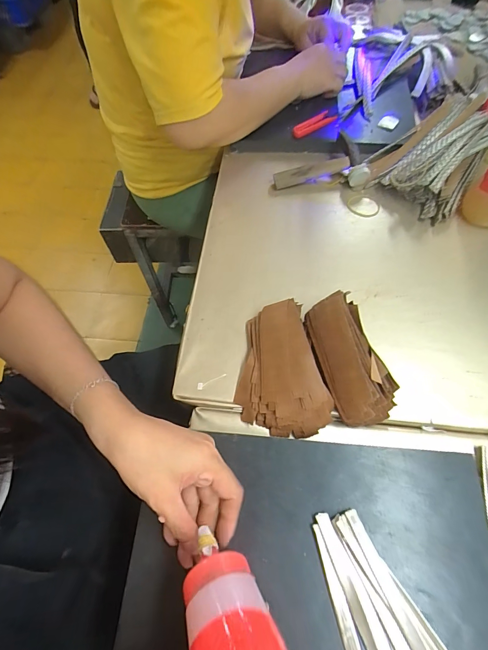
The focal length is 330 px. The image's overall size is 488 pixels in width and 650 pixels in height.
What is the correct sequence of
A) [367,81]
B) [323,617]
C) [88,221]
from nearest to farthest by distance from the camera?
[323,617], [367,81], [88,221]

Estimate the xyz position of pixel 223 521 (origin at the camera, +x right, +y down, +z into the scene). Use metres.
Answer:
(-0.016, 0.155, 0.262)

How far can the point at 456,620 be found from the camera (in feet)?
0.83

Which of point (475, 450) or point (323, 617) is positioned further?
point (475, 450)

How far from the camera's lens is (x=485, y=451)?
1.090ft

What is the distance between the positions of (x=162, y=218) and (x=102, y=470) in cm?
54.2

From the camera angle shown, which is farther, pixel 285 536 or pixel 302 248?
pixel 302 248

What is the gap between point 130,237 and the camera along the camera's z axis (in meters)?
0.84

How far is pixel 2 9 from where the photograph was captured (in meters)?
1.83

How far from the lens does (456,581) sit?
26.3cm

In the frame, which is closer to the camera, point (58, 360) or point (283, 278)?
point (58, 360)

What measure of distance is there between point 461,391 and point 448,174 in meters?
0.30

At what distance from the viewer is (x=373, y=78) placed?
0.59 meters

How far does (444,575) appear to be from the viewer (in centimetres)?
26.6

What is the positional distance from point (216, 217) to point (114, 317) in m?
0.97

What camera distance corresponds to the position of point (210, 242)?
47.9 cm

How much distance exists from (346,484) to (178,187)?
59.9cm

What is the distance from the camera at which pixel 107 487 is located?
14.62 inches

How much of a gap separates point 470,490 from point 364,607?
5.37 inches

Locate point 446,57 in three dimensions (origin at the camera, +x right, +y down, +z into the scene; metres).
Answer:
(0.367, -0.484, 0.600)

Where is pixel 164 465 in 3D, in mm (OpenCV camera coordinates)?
(-60, 106, 250)

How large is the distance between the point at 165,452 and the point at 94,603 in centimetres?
23.3

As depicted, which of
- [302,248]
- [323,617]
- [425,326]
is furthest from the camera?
[302,248]
